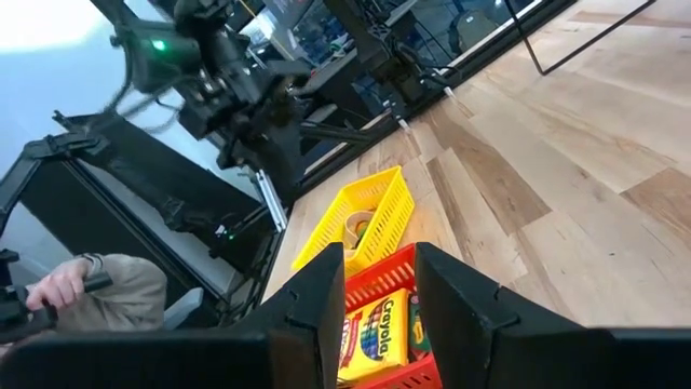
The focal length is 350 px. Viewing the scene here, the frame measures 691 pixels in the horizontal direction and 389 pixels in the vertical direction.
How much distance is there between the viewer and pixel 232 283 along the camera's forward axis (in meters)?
3.235

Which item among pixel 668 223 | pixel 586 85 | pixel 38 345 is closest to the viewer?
pixel 38 345

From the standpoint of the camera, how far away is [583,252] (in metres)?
0.255

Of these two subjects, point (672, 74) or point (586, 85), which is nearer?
point (672, 74)

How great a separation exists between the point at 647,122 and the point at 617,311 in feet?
0.634

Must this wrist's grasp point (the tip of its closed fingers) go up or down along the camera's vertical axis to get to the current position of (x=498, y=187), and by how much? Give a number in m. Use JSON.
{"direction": "up", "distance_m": 0.029}

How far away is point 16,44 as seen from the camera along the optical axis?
2.621m

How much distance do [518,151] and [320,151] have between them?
71.4 cm

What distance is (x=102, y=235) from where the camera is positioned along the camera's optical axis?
2.367 meters

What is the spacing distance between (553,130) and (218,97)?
36.8 cm

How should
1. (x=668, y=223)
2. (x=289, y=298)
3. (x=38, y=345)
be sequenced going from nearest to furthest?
(x=38, y=345)
(x=289, y=298)
(x=668, y=223)

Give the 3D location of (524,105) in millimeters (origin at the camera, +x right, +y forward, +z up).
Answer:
(230, 472, 123)

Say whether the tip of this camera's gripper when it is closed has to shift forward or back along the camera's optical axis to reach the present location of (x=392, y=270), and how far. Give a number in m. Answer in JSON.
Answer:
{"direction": "forward", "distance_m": 0.197}

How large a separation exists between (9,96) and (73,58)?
20.51 inches

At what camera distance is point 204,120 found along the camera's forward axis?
0.369 metres

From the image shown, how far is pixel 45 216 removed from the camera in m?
2.204

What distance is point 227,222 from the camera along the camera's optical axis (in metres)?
0.927

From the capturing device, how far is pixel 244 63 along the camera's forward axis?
41.2 cm

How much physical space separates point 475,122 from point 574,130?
0.575 feet

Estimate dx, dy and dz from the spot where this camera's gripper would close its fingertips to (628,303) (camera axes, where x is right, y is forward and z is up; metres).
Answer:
(0.157, 0.102, -0.046)

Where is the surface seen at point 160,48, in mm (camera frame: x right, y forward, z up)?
(-203, 365, 156)

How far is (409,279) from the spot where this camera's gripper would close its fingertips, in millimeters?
205

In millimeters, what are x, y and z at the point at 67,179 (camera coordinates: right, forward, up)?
(-1885, 2285, 112)

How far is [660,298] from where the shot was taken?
0.202 meters

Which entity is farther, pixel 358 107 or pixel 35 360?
pixel 358 107

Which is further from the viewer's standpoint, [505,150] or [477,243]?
[505,150]

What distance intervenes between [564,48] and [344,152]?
1.491ft
